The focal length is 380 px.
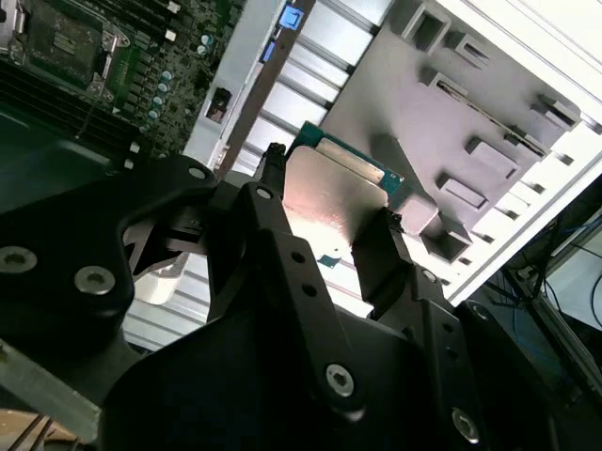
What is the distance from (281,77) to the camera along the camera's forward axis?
1.190ft

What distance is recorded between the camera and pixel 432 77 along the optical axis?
1.096 ft

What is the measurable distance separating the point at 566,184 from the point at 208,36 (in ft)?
1.341

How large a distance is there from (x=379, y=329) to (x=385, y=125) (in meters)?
0.323

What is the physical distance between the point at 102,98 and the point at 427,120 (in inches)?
12.59

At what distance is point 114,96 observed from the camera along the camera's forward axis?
0.355m

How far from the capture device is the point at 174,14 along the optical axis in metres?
0.314

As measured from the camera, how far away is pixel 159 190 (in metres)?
0.092

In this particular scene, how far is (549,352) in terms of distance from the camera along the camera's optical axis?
174.4cm

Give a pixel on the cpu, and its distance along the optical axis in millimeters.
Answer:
[331,188], 143 millimeters

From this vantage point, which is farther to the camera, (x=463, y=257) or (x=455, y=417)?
(x=463, y=257)

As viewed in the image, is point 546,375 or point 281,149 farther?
point 546,375

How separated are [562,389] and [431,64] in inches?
86.88

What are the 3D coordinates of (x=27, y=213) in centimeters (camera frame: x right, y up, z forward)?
(-5.1, 0.2, 6.9)

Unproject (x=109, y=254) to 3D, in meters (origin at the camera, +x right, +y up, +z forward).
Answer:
(-0.035, -0.006, 0.069)

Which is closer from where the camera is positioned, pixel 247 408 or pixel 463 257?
pixel 247 408

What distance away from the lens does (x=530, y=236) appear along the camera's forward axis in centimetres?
45.1

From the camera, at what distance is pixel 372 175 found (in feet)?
0.466
